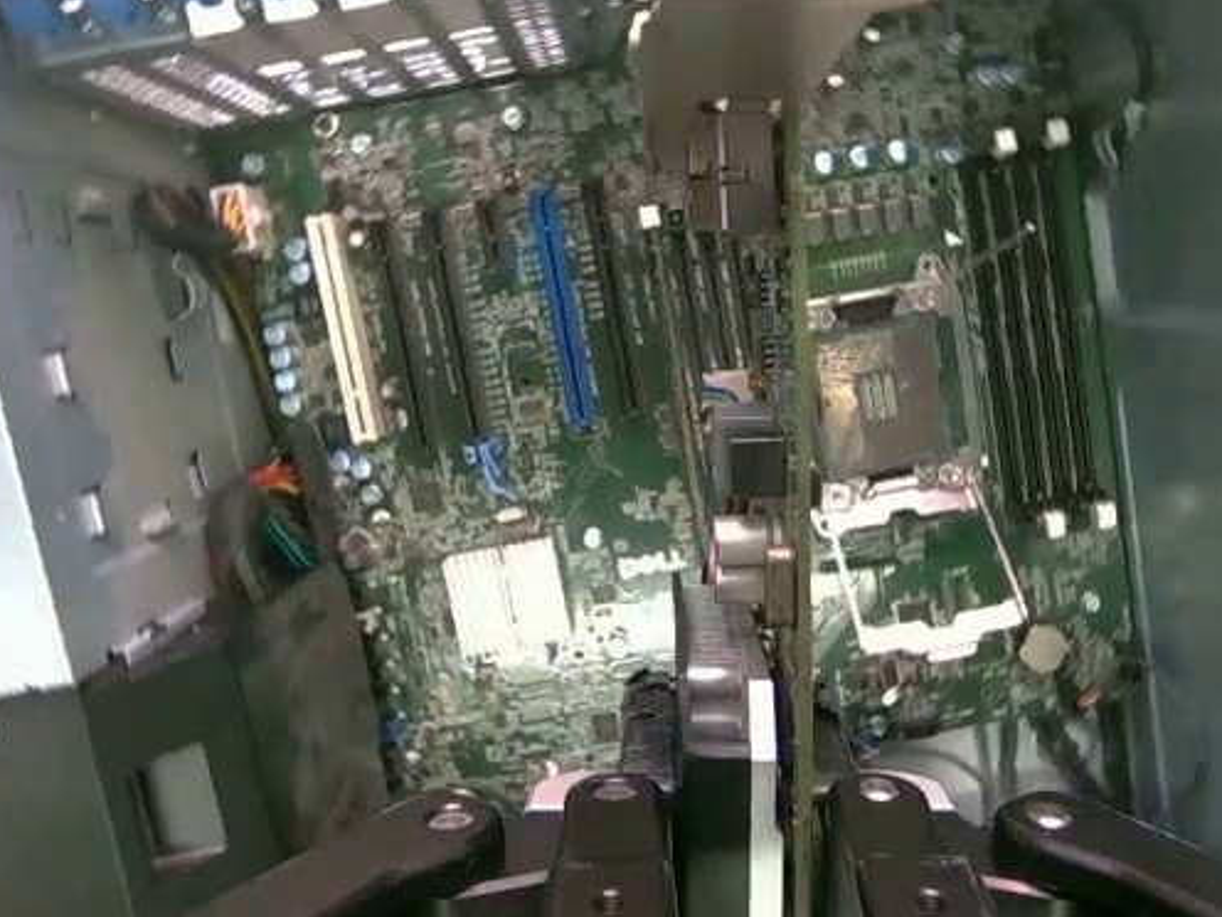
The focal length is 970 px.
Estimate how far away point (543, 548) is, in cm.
38.0
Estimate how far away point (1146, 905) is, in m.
0.087
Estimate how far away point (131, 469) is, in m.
0.282
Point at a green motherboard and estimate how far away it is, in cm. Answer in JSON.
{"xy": [526, 284], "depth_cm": 37.4}
